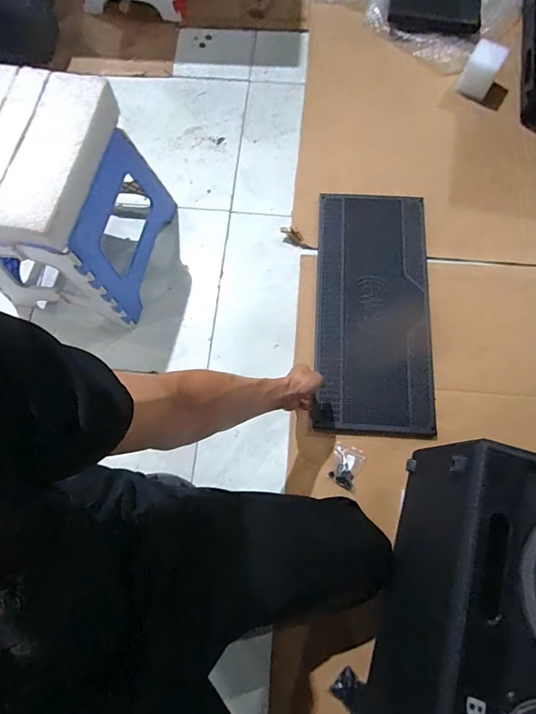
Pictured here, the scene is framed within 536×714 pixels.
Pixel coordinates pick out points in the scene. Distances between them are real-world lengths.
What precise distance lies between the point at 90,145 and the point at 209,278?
0.342 meters

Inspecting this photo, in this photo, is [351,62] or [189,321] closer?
[189,321]

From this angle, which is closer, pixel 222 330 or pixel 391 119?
pixel 222 330

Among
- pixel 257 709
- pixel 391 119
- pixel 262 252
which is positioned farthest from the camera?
pixel 391 119

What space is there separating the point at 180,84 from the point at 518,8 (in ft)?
2.924

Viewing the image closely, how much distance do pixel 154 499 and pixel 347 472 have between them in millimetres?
384

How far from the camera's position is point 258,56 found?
3.293 feet

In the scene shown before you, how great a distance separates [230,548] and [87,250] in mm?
515

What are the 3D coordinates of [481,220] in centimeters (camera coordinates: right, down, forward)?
(49.1, -31.3, 87.9)

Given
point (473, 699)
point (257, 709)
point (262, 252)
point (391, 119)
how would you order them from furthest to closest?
1. point (391, 119)
2. point (262, 252)
3. point (257, 709)
4. point (473, 699)

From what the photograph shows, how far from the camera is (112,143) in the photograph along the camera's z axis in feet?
2.126

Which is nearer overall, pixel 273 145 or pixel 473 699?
pixel 473 699

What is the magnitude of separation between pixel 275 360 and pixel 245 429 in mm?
151

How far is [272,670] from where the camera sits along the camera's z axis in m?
0.660

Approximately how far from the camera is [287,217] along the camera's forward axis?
34.19 inches

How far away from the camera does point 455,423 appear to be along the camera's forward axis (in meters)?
0.723

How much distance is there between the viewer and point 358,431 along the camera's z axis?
73.3 centimetres

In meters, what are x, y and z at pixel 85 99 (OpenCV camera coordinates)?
(-0.270, -0.381, 0.566)

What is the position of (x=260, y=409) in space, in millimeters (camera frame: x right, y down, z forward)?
(-10, 74, 539)

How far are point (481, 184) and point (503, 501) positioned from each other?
0.774 metres

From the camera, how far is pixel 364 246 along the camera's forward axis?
82.8 centimetres

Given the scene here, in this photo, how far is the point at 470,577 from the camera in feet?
1.308

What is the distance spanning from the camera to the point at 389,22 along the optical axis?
0.971 metres
